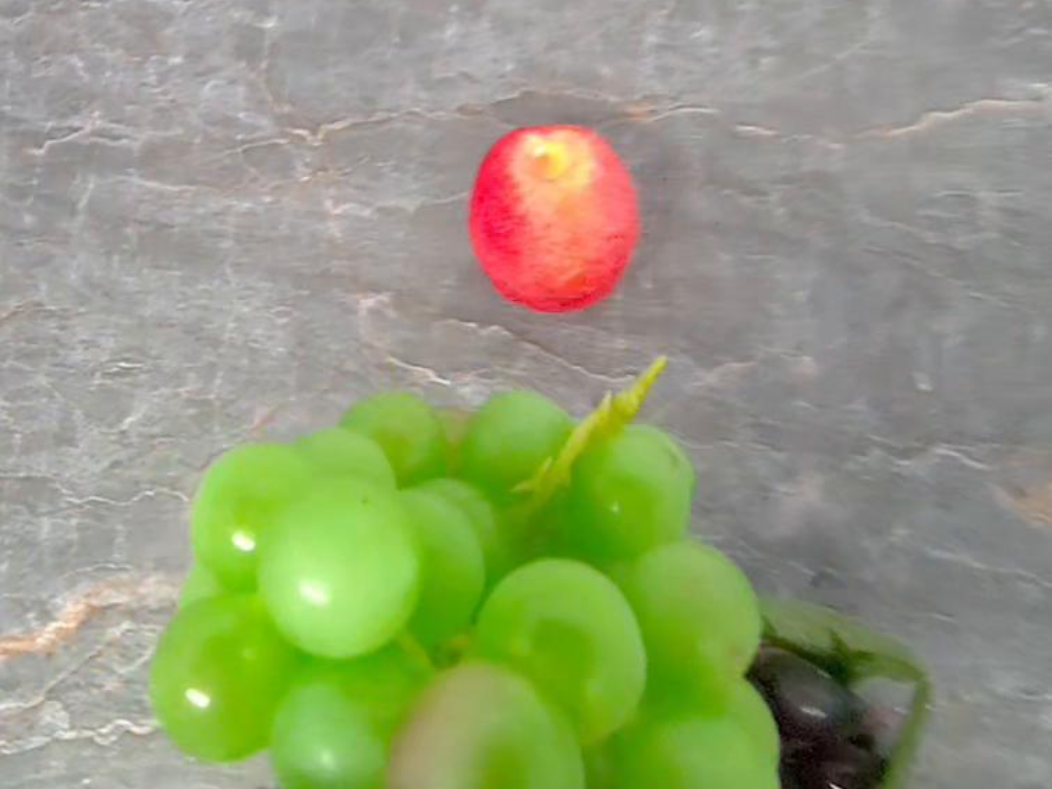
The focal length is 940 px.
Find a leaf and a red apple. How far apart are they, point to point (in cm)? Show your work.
Leaf: at (861, 654), depth: about 25.8 cm
Red apple: at (555, 225), depth: about 29.0 cm
Difference across the image: about 13.8 cm
Depth difference = 29.0 - 25.8 = 3.2 cm
Distance = sqrt(difference across the image^2 + depth difference^2) = sqrt(13.8^2 + 3.2^2) = 14.2 cm
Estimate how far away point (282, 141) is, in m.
0.360
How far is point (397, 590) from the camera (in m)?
0.094
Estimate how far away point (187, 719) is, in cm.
10.1
